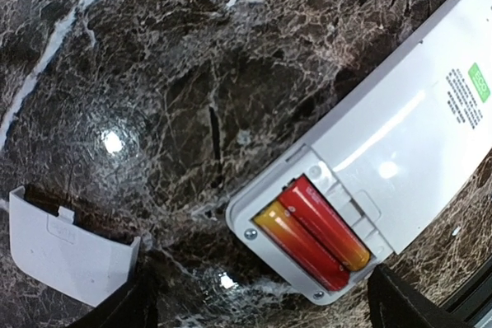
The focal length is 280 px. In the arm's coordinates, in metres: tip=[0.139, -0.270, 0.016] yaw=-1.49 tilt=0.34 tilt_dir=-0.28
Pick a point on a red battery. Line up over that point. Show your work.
Red battery: pixel (305, 202)
Spot straight below the gripper: (261, 275)
Error right in the image ≈ 0.012 m
Error up in the image ≈ 0.035 m
Image right, in the arm's axes = (cos(yaw), sin(yaw)) = (cos(-1.49), sin(-1.49)) = (0.081, -0.997)
Image up, in the arm's axes = (-sin(yaw), cos(yaw)) = (0.997, 0.081)
Move = error right * image right + error up * image up = 0.012 * (0.081, -0.997) + 0.035 * (0.997, 0.081) = (0.036, -0.009) m
Target = tip + move = (0.139, -0.270) + (0.036, -0.009) = (0.175, -0.279) m
Distance to move = sqrt(0.036^2 + (-0.009)^2) = 0.037 m
Lined up to begin with (within 0.02 m)? 0.037 >= 0.02, so no
